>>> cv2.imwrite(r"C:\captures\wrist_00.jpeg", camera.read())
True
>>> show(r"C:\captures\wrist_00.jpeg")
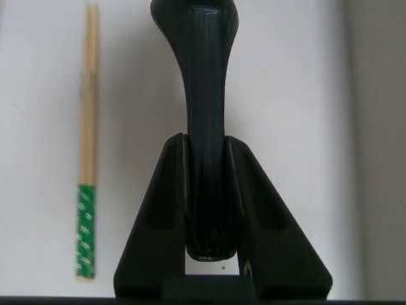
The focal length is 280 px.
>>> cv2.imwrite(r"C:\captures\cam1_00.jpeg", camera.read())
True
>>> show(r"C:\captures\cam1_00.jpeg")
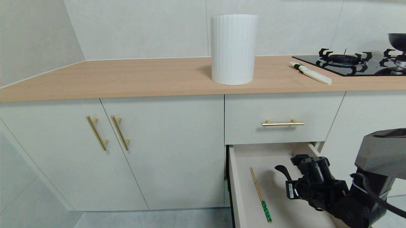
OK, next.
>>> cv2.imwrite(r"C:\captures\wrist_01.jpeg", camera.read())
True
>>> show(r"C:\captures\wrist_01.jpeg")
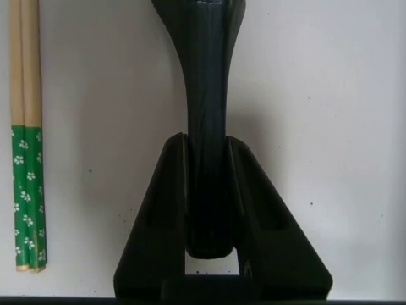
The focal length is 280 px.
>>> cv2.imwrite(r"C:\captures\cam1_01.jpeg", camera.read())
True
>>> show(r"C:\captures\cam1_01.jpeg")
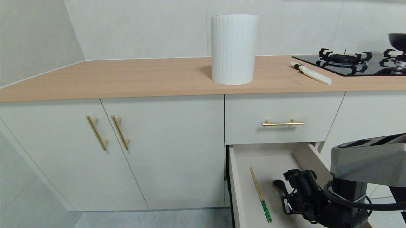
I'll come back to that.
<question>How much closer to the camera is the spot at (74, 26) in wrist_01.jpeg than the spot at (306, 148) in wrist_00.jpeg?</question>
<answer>102mm</answer>
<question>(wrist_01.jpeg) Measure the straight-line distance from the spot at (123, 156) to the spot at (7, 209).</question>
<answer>67mm</answer>
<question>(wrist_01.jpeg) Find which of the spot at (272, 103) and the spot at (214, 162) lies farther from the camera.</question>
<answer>the spot at (272, 103)</answer>
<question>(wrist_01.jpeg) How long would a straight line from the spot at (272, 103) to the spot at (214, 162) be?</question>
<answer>61mm</answer>
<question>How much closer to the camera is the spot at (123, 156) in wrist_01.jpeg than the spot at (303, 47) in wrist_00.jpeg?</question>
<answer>103mm</answer>
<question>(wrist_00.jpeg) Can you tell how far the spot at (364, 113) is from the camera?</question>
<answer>233mm</answer>
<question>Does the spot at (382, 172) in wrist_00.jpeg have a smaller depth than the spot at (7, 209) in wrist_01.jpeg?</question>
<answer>nope</answer>
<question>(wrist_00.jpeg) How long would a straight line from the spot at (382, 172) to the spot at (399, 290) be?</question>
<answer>81mm</answer>
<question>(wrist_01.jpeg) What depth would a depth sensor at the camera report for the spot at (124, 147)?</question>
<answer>148mm</answer>
